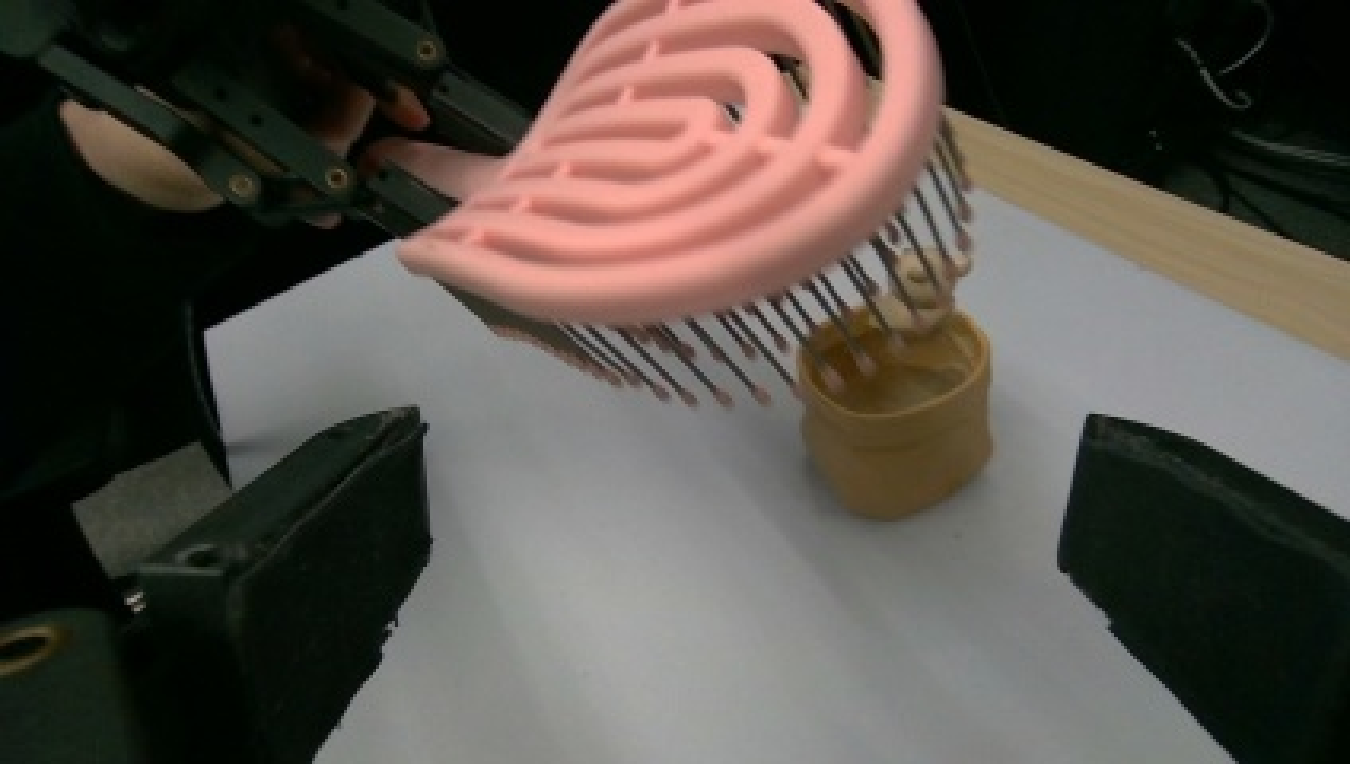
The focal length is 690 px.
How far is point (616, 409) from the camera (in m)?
0.40
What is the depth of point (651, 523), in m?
0.34
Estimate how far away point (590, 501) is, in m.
0.36
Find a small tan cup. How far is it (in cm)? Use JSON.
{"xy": [896, 421], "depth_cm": 26.2}
